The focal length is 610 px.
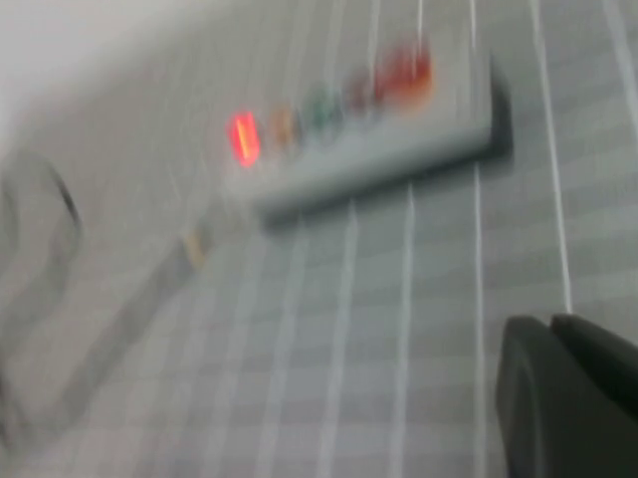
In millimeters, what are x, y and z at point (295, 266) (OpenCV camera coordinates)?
(-18, 21, 462)

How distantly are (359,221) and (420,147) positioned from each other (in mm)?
78

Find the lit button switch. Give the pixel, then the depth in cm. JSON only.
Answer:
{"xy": [241, 138], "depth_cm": 45.4}

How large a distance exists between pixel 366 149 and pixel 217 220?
209mm

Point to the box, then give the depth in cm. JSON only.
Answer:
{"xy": [400, 140], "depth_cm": 38.8}

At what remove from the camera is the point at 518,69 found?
0.42 m

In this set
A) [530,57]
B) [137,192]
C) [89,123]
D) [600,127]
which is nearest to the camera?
[600,127]

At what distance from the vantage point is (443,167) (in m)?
0.41

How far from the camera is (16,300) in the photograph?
0.76 meters

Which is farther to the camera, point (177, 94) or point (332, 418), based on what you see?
point (177, 94)

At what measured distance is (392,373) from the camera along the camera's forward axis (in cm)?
36.3

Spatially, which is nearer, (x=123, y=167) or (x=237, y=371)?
(x=237, y=371)

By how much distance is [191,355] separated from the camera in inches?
19.28

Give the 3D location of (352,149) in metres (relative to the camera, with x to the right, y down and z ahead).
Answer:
(0.022, -0.060, 0.402)

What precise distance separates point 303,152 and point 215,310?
0.526ft

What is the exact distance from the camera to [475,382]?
32.8 cm

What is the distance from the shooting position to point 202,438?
1.440ft

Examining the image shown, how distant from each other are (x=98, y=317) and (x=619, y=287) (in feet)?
1.59

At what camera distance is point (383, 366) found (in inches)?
14.53
